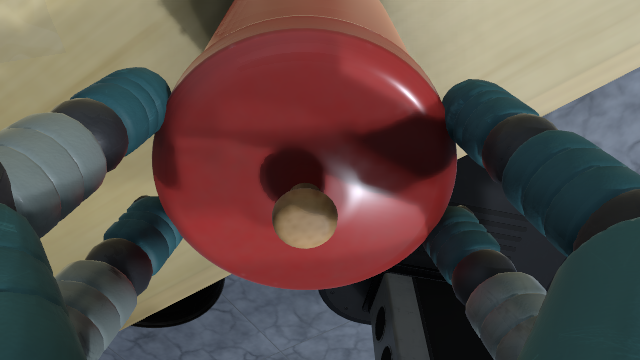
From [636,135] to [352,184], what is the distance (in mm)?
1103

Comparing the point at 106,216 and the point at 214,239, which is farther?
the point at 106,216

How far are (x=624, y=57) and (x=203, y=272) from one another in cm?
23.3

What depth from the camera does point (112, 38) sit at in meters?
0.206

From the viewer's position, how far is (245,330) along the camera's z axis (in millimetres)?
1321

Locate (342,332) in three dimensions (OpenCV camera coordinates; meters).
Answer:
(0.061, 0.416, 1.323)

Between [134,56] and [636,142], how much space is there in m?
1.093

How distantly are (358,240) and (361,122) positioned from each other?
3.4 centimetres

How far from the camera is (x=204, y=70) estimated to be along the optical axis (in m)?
0.106

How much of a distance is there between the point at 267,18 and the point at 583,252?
3.46 inches

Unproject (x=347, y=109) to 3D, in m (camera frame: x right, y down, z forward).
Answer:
(0.006, -0.016, 0.107)

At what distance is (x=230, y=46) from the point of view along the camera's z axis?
4.11 inches

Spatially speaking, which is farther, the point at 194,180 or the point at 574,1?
the point at 574,1

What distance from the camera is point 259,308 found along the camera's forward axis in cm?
127.6

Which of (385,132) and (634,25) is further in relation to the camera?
(634,25)

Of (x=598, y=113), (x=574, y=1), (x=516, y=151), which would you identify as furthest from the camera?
(x=598, y=113)

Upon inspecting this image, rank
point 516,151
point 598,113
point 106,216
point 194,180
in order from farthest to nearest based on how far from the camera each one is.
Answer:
point 598,113, point 106,216, point 194,180, point 516,151

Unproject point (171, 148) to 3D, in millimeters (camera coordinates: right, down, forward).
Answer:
(-35, -7, 113)

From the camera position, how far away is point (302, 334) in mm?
1328

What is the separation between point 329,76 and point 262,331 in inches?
51.35

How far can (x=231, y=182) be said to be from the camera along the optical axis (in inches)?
4.57

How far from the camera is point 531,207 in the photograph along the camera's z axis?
8.7cm

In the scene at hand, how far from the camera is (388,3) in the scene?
197 millimetres
